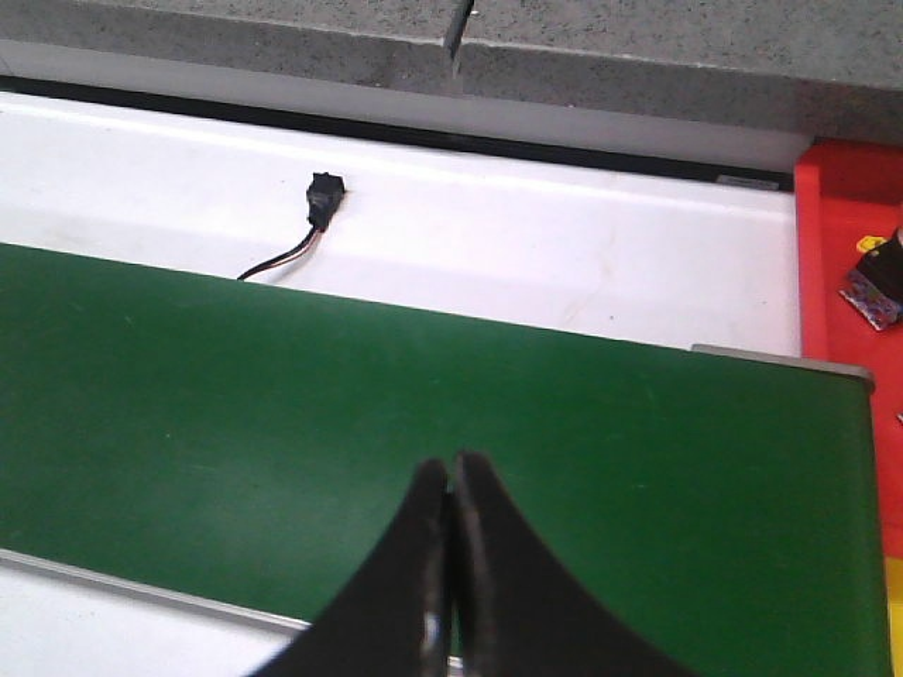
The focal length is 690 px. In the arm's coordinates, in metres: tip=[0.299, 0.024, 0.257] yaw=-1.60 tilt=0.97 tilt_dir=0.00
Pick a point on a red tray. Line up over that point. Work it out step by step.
Red tray: pixel (848, 182)
Where the gripper would land: (485, 675)
Error right in the picture ≈ 0.234 m
Error up in the picture ≈ 0.276 m
Picture right, in the arm's axes = (cos(yaw), sin(yaw)) = (cos(-1.60), sin(-1.60)) = (-0.029, -1.000)
Picture up, in the arm's axes = (-sin(yaw), cos(yaw)) = (1.000, -0.029)
Move = error right × picture right + error up × picture up = 0.234 × (-0.029, -1.000) + 0.276 × (1.000, -0.029) = (0.269, -0.242) m
Goal = tip + move = (0.299, 0.024) + (0.269, -0.242) = (0.568, -0.218) m
Distance to move = √(0.269² + (-0.242)²) = 0.362 m
Lined up before moving (within 0.02 m)? 0.362 ≥ 0.02, so no
